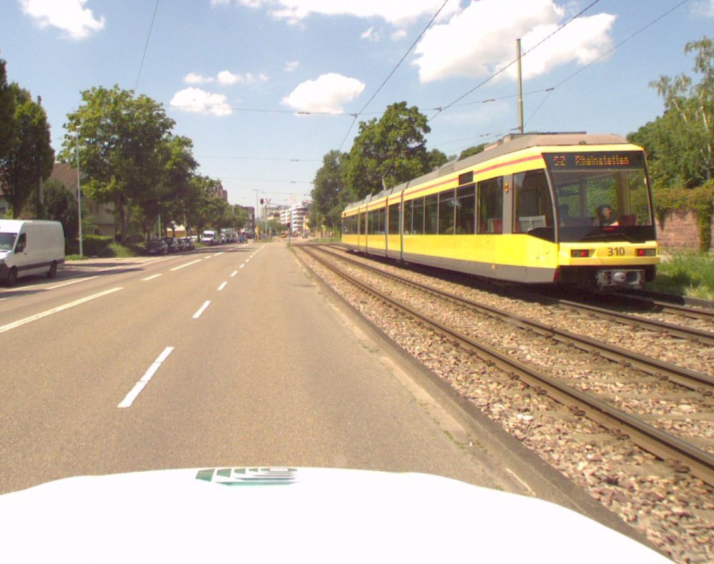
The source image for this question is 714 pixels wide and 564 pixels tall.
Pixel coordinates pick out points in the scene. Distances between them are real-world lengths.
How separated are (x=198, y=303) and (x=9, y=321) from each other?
4.32 meters

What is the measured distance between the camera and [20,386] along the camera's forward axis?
5.96 m

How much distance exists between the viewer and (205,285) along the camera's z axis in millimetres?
19236

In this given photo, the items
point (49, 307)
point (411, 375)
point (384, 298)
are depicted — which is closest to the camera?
point (411, 375)

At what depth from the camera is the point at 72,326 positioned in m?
10.0

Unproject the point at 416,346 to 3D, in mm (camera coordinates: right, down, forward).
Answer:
(665, 803, 8484)

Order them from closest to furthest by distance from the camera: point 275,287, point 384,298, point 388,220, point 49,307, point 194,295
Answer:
1. point 49,307
2. point 384,298
3. point 194,295
4. point 275,287
5. point 388,220

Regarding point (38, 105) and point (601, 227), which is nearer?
point (601, 227)

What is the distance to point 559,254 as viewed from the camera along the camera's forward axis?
1247 centimetres

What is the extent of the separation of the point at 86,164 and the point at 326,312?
44799 millimetres

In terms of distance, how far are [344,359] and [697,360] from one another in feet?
13.1

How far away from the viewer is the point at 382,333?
9183mm

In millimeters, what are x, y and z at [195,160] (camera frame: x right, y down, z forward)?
(-17777, -12954, 65034)

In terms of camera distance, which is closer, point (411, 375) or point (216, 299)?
point (411, 375)

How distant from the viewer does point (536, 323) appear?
1033 cm

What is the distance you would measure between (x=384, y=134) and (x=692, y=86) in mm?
32127

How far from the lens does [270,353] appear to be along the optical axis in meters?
8.08

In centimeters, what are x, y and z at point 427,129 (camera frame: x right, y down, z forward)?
(760, -1790, 7603)

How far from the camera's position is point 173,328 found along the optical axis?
395 inches

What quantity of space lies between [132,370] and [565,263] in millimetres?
8454

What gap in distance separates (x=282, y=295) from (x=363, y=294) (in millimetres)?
2050

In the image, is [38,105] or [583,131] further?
[38,105]

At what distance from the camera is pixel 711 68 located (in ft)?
151
